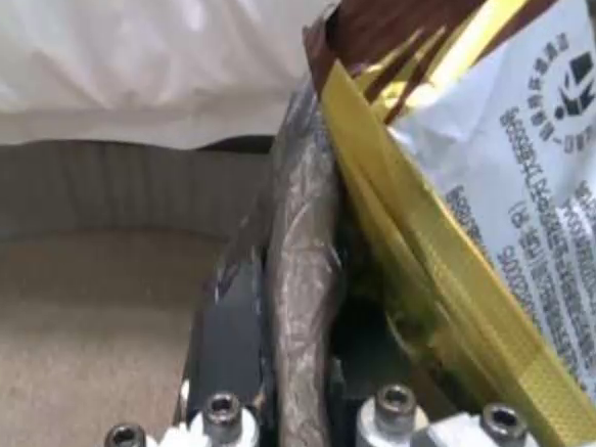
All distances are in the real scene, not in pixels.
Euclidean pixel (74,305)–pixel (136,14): 0.380 metres
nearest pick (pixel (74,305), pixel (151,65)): Pixel (151,65)
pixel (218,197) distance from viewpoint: 0.731 metres
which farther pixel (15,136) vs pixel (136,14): Pixel (15,136)
